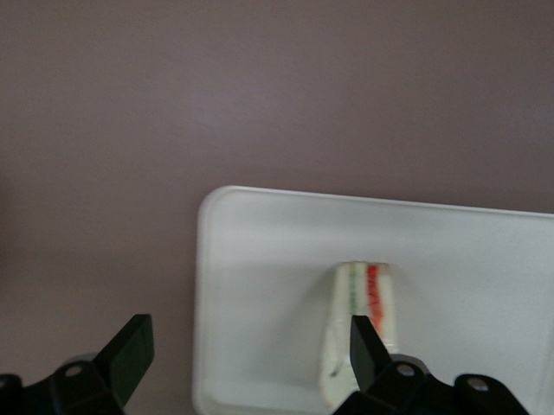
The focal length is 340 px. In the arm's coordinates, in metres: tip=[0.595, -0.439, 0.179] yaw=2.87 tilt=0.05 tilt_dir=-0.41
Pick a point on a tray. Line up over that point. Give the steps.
Tray: at (260, 260)
Going straight down, the gripper lands at: (274, 237)
Offset right in the picture ≈ -0.014 m
Offset up in the picture ≈ -0.025 m
Picture right, in the arm's axes = (cos(yaw), sin(yaw)) = (cos(2.87), sin(2.87)) = (-0.963, 0.268)
Picture up, in the arm's axes = (-sin(yaw), cos(yaw)) = (-0.268, -0.963)
Move = offset right × picture right + offset up × picture up = -0.014 × (-0.963, 0.268) + (-0.025) × (-0.268, -0.963) = (0.020, 0.020) m
Goal = tip + move = (0.595, -0.439) + (0.020, 0.020) = (0.615, -0.419) m
Length of the move = √(0.020² + 0.020²) = 0.028 m
Lined up to begin with (within 0.02 m)? 0.028 ≥ 0.02, so no
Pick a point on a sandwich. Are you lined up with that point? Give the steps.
Sandwich: at (343, 330)
Going straight down, the gripper lands at: (274, 237)
Offset right in the picture ≈ 0.063 m
Offset up in the picture ≈ -0.078 m
Picture right, in the arm's axes = (cos(yaw), sin(yaw)) = (cos(2.87), sin(2.87)) = (-0.963, 0.268)
Picture up, in the arm's axes = (-sin(yaw), cos(yaw)) = (-0.268, -0.963)
Move = offset right × picture right + offset up × picture up = 0.063 × (-0.963, 0.268) + (-0.078) × (-0.268, -0.963) = (-0.040, 0.092) m
Goal = tip + move = (0.595, -0.439) + (-0.040, 0.092) = (0.555, -0.347) m
Length of the move = √((-0.040)² + 0.092²) = 0.100 m
Lined up (within 0.02 m)? 0.100 ≥ 0.02, so no
